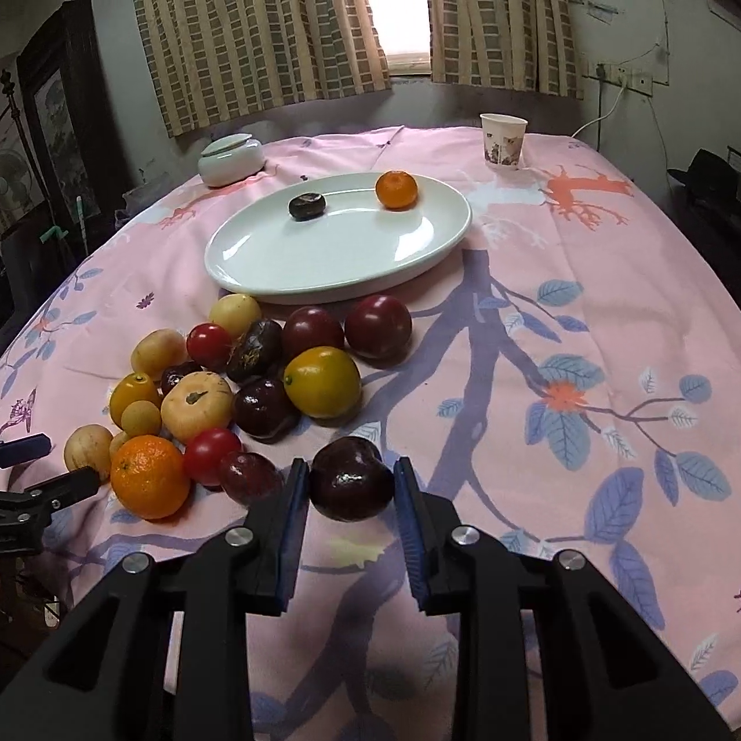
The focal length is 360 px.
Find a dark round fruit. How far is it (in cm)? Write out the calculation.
Position in the image: (311, 325)
Endpoints: (282, 335), (339, 324)
Size in pixels = √((339 - 282)² + (335 - 324)²) = 58 px
Physical size ≈ 3.5 cm
Distance = focal length × physical size / size in pixels = 360 × 3.5 / 58 = 21.7 cm
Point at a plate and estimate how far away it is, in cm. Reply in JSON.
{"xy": [359, 247], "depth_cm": 31.8}
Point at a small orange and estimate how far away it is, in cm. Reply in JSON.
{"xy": [398, 192], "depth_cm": 33.8}
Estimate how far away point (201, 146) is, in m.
1.199
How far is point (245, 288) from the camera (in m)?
0.247
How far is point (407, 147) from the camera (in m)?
0.550
